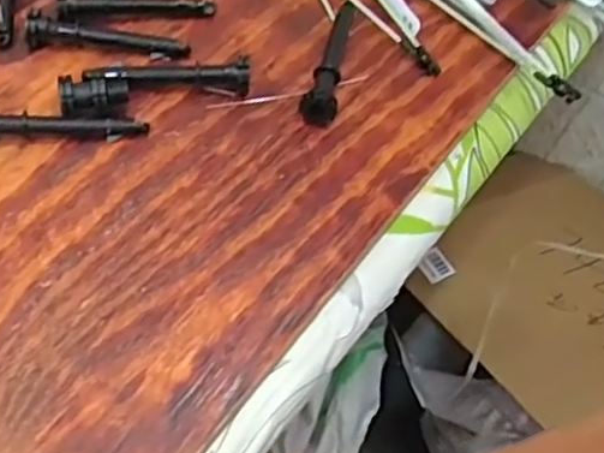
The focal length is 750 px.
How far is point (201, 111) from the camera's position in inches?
17.05

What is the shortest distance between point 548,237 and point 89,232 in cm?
73.2

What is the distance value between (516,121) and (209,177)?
0.208 m

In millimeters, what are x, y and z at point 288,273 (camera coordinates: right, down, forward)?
(-7, 24, 385)

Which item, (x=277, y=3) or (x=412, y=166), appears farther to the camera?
(x=277, y=3)

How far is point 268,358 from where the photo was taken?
35.9cm

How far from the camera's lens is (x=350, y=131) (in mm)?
441

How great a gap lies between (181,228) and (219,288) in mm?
40

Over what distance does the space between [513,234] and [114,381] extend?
70.9 cm

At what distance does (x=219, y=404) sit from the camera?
340mm

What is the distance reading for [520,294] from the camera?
2.907 ft

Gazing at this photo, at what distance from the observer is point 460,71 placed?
48.0cm

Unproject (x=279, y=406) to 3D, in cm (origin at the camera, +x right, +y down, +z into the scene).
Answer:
(-1.1, 8.9, 36.9)

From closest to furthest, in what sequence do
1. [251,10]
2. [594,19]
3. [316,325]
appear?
1. [316,325]
2. [251,10]
3. [594,19]

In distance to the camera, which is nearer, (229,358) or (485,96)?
(229,358)

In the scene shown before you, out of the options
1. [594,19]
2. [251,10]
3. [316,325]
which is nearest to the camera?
[316,325]

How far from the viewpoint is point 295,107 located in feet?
1.453

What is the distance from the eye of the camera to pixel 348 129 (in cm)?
44.2

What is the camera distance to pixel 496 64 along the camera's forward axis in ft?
1.600

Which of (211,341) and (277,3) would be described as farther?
(277,3)

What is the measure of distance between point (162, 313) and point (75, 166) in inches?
3.98

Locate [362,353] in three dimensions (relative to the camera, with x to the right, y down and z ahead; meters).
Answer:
(0.072, 0.155, 0.919)

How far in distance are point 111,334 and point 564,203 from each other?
78.2cm
